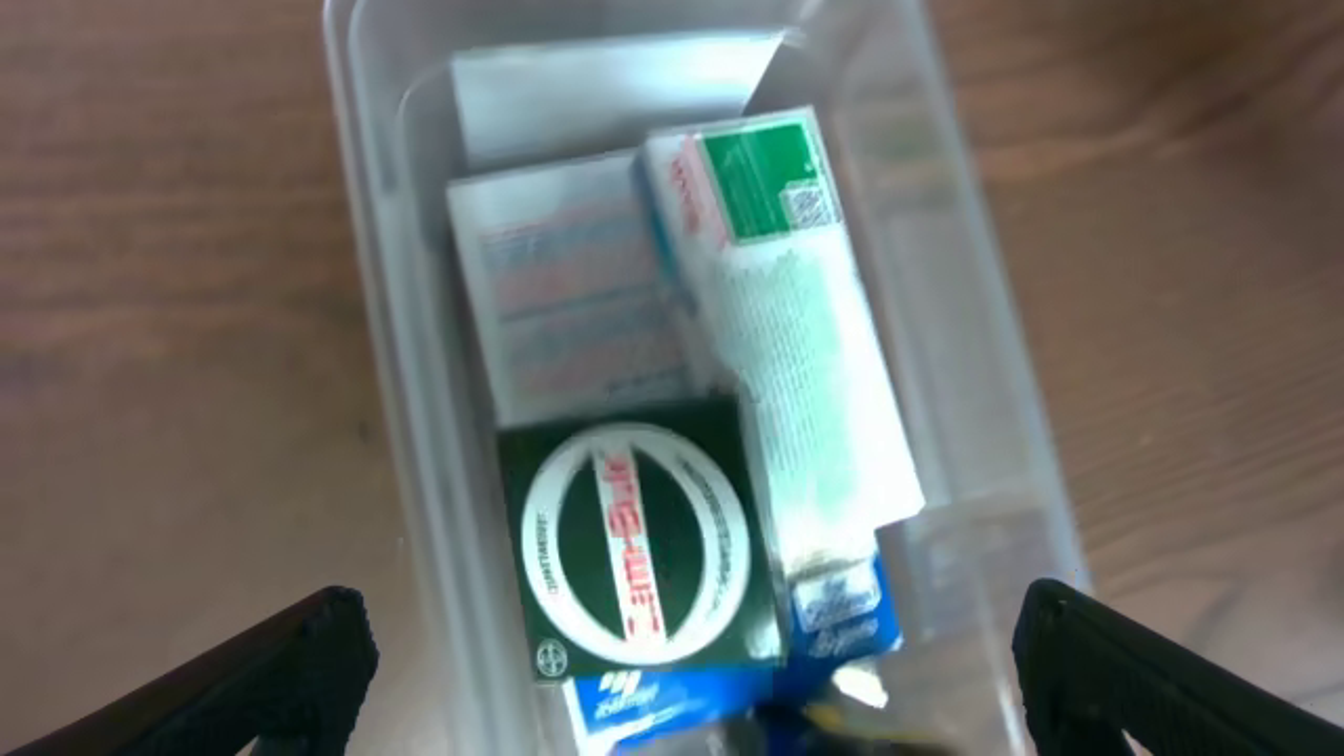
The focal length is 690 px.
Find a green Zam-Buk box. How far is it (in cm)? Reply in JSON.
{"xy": [645, 580], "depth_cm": 16.2}
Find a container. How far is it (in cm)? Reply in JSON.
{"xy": [484, 85], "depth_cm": 18.7}
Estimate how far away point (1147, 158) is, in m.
0.293
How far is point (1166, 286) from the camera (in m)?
0.286
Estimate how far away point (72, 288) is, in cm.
20.0
